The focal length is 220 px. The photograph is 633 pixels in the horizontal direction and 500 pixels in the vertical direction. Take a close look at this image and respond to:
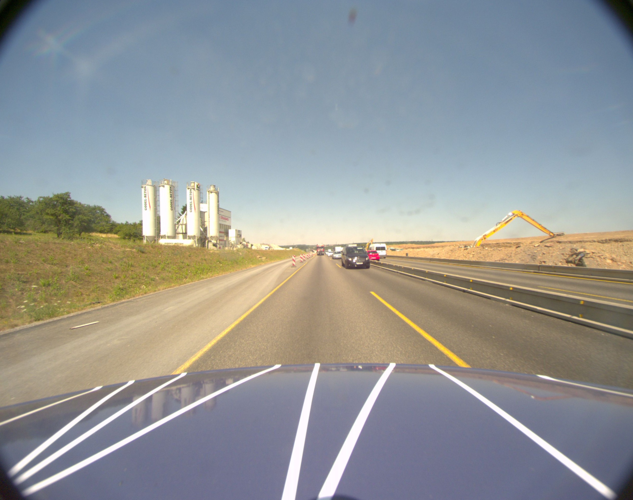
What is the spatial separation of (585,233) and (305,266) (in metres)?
46.2

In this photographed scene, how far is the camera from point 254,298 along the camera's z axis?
8163 mm

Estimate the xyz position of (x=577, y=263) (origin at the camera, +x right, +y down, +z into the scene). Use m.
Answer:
(16.19, 0.67, 13.87)

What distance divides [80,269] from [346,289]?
13006 mm

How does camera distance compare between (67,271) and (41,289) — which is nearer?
(41,289)

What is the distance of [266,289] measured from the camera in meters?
10.0

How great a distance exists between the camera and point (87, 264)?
1165 centimetres

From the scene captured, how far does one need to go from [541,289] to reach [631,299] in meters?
2.02

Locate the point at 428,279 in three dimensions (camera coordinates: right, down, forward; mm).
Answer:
(5026, 1219, 10076)

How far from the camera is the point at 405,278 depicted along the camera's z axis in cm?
1212

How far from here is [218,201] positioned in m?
58.7

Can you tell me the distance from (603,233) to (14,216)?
4701 inches

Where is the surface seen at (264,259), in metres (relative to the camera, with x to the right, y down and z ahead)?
(-9.47, 1.22, 39.39)

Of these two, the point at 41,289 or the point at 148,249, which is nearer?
the point at 41,289

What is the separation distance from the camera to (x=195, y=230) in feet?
179

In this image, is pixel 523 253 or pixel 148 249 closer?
pixel 148 249

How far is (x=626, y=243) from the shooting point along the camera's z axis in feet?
95.5

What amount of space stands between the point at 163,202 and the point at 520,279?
207 feet

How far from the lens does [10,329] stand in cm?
545

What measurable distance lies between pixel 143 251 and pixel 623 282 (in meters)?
26.0

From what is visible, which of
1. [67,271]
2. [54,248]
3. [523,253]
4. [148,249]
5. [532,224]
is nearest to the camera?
[67,271]

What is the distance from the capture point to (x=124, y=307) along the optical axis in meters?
7.48

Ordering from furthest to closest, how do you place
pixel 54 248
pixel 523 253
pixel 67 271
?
pixel 523 253
pixel 54 248
pixel 67 271
